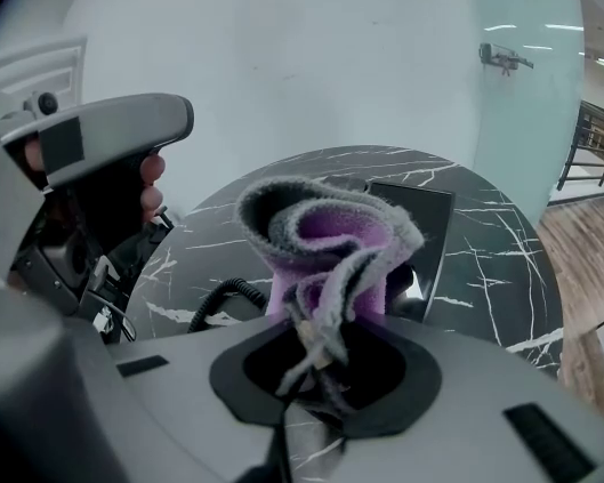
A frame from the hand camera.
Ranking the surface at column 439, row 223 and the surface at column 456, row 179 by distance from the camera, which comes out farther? surface at column 456, row 179
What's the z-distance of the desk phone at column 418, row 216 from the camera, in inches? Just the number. 4.2
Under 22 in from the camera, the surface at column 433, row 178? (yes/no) Yes
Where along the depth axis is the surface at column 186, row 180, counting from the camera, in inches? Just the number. 36.4
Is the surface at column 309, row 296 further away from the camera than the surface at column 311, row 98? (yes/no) No
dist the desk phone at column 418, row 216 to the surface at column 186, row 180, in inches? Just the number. 46.5
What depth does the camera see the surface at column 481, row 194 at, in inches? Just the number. 7.8
